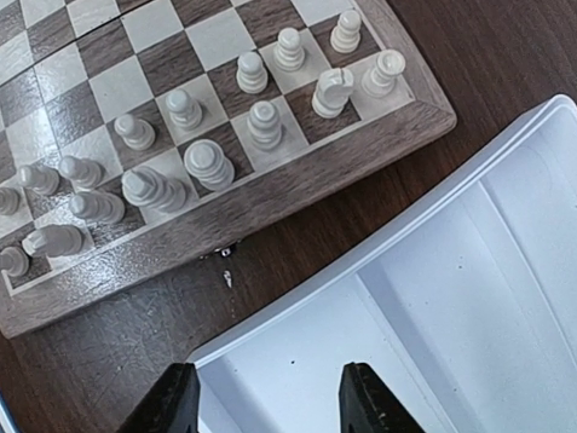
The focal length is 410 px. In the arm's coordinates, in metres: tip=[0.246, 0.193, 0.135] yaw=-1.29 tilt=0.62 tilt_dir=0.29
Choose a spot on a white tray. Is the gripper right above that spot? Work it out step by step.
White tray: pixel (494, 302)
Where the gripper would land: (270, 326)
Offset right in the image ≈ 0.134 m
Offset up in the image ≈ -0.004 m
Image right, in the arm's axes = (cos(yaw), sin(yaw)) = (cos(-1.29), sin(-1.29)) = (0.277, -0.961)
Image up, in the arm's axes = (-sin(yaw), cos(yaw)) = (0.961, 0.277)
Move = offset right × image right + offset up × image up = 0.134 × (0.277, -0.961) + (-0.004) × (0.961, 0.277) = (0.033, -0.130) m
Target = tip + move = (0.246, 0.193) + (0.033, -0.130) = (0.279, 0.063) m
Distance to move = √(0.033² + (-0.130)²) = 0.134 m
Lined up (within 0.02 m)? 0.134 ≥ 0.02, so no
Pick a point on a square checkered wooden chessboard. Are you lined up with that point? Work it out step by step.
Square checkered wooden chessboard: pixel (182, 39)
Where the gripper would land: (270, 326)
Offset right in the image ≈ -0.046 m
Offset up in the image ≈ 0.148 m
Image right, in the arm's axes = (cos(yaw), sin(yaw)) = (cos(-1.29), sin(-1.29)) = (0.277, -0.961)
Image up, in the arm's axes = (-sin(yaw), cos(yaw)) = (0.961, 0.277)
Move = offset right × image right + offset up × image up = -0.046 × (0.277, -0.961) + 0.148 × (0.961, 0.277) = (0.129, 0.085) m
Target = tip + move = (0.246, 0.193) + (0.129, 0.085) = (0.375, 0.278) m
Distance to move = √(0.129² + 0.085²) = 0.154 m
Lined up (within 0.02 m)? 0.154 ≥ 0.02, so no
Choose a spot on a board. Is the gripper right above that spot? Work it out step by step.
Board: pixel (120, 12)
Where the gripper would land: (270, 326)
Offset right in the image ≈ -0.084 m
Offset up in the image ≈ 0.170 m
Image right, in the arm's axes = (cos(yaw), sin(yaw)) = (cos(-1.29), sin(-1.29)) = (0.277, -0.961)
Image up, in the arm's axes = (-sin(yaw), cos(yaw)) = (0.961, 0.277)
Move = offset right × image right + offset up × image up = -0.084 × (0.277, -0.961) + 0.170 × (0.961, 0.277) = (0.140, 0.128) m
Target = tip + move = (0.246, 0.193) + (0.140, 0.128) = (0.386, 0.321) m
Distance to move = √(0.140² + 0.128²) = 0.190 m
Lined up (within 0.02 m)? 0.190 ≥ 0.02, so no
